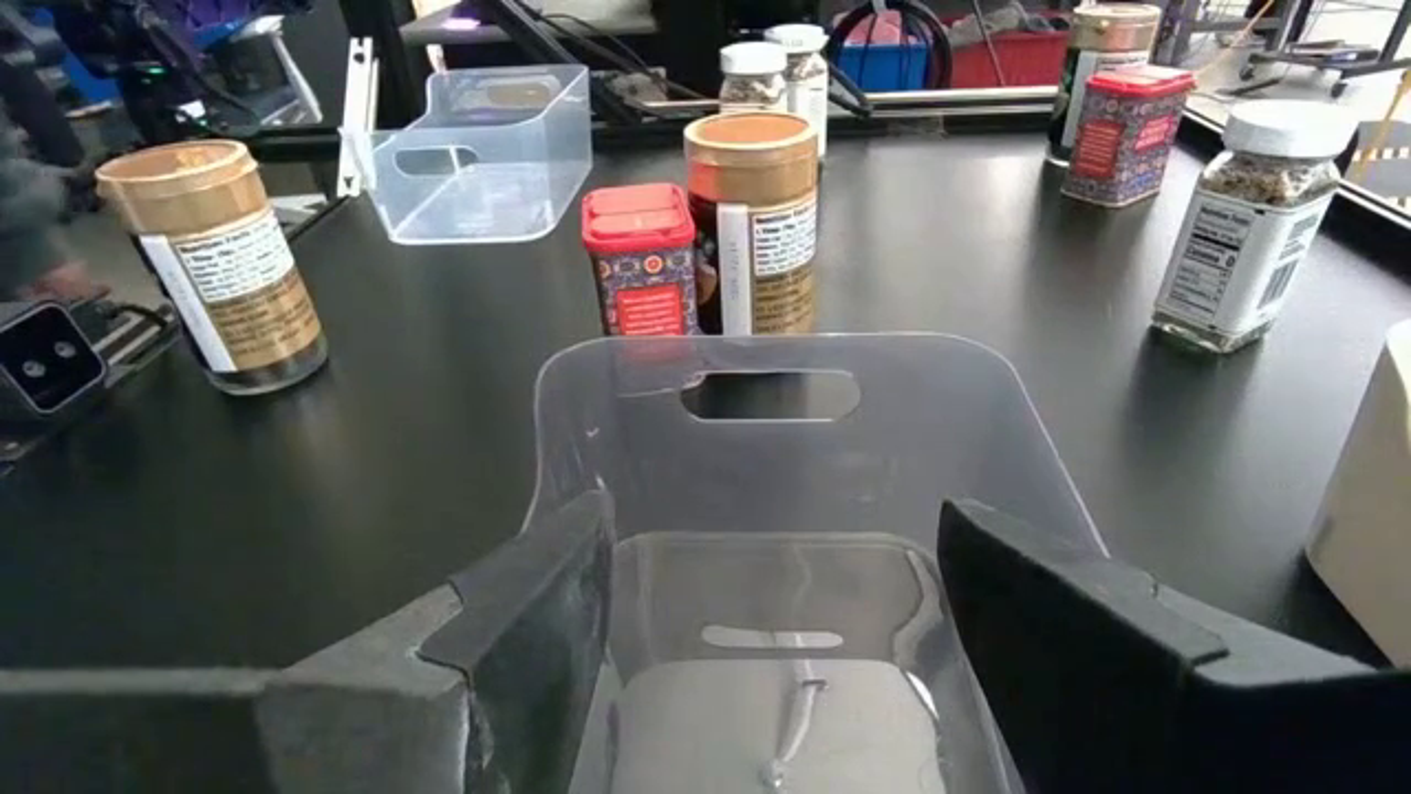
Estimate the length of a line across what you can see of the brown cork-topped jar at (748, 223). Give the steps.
Physical size ≈ 5.3 cm
Edge pixels: (697, 223), (814, 223)
Apparent size = 814 − 697 = 117 px
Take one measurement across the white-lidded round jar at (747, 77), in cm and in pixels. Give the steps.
Physical size ≈ 4.0 cm
Edge pixels: (724, 77), (781, 77)
Apparent size = 781 − 724 = 57 px
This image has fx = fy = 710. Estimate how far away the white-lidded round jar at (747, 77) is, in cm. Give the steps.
Distance = focal length × physical size ÷ apparent size = 710 × 4.0 ÷ 57 = 49.8 cm
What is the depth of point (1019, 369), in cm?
34.0
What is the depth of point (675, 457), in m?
0.248
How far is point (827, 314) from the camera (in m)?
0.392
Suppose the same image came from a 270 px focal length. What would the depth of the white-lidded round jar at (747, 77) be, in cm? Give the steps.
Distance = focal length × physical size ÷ apparent size = 270 × 4.0 ÷ 57 = 18.9 cm
